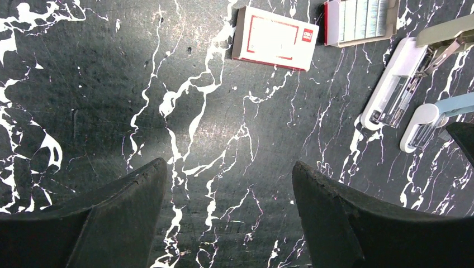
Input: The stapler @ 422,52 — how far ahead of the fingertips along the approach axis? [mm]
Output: about 137 millimetres
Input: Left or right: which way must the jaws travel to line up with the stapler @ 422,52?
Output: right
